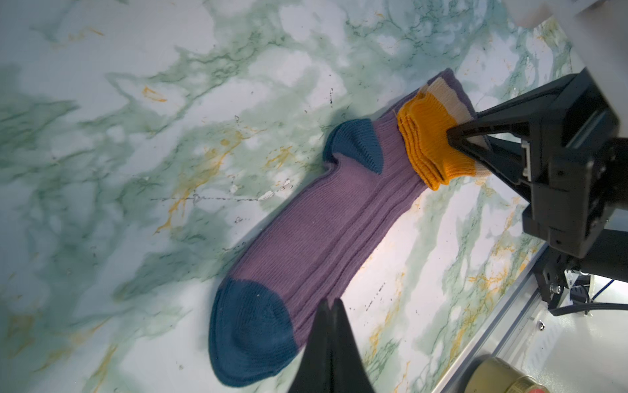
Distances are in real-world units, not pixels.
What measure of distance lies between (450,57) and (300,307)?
27.1cm

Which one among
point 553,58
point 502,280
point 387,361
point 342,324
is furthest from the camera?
point 553,58

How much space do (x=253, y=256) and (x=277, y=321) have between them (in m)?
0.047

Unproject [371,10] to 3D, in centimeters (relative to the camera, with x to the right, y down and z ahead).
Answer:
(5.1, -15.5, 18.6)

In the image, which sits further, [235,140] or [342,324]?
[235,140]

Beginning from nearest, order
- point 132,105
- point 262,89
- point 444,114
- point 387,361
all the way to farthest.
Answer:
point 132,105 < point 262,89 < point 444,114 < point 387,361

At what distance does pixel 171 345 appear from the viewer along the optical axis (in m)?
0.147

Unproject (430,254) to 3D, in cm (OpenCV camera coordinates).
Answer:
(11.9, 5.4, 22.1)

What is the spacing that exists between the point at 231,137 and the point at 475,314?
0.991ft

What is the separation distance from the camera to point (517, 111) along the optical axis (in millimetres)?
128

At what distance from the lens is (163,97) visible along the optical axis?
138mm

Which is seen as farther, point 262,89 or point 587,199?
point 262,89

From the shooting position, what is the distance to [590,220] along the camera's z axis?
10.2cm

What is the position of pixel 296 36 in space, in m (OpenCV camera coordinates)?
(-0.013, -0.114, 0.164)

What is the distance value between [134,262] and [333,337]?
0.127 metres

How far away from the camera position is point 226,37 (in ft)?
0.485

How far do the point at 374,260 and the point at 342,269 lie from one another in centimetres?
3.4

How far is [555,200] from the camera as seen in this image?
10.1 centimetres

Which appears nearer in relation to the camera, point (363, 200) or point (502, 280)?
point (363, 200)

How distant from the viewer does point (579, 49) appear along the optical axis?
82 mm

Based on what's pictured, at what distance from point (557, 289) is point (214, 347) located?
0.410 m

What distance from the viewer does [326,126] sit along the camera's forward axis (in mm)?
176

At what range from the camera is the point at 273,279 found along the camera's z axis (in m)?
0.162
